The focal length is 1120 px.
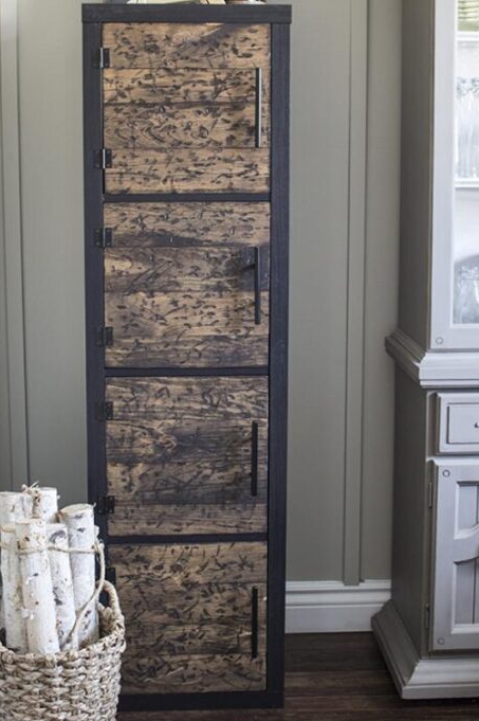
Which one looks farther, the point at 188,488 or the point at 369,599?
the point at 369,599

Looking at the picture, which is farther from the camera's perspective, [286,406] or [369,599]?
[369,599]

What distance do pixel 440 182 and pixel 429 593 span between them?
974 mm

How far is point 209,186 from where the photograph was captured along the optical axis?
97.8 inches

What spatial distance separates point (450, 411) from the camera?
2.64 m

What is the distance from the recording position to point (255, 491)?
262 centimetres

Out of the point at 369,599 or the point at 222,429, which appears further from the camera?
the point at 369,599

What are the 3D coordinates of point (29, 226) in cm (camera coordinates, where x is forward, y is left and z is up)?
(289, 55, 35)

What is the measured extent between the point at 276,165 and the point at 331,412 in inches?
32.6

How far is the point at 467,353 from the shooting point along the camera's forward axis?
2649 mm

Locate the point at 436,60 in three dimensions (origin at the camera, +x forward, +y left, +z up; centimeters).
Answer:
(254, -45, 69)

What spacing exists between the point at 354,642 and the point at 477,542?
0.56 meters

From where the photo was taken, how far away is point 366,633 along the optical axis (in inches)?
123

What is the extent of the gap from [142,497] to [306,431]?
0.62 meters

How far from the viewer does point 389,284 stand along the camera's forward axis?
9.85 feet

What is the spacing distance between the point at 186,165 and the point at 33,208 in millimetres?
590

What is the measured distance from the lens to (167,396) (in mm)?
2567

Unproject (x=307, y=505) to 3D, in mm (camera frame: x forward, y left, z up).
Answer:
(3098, -184, -395)

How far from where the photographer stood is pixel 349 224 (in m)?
2.96

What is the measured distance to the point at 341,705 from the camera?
8.99ft

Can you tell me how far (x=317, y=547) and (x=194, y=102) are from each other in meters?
1.31
